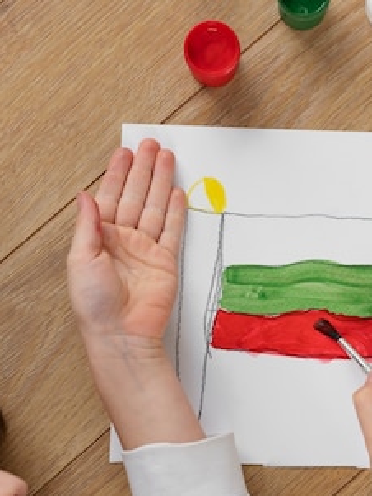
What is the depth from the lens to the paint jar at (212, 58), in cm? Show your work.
Opposite edges: (212, 20), (212, 87)
Physical size across the view ≈ 6.1 cm
Size in pixels = 87 - 20 = 67 px
Focal length ≈ 1050 px
Distance from the camera = focal length × physical size / size in pixels = 1050 × 6.1 / 67 = 95.6 cm
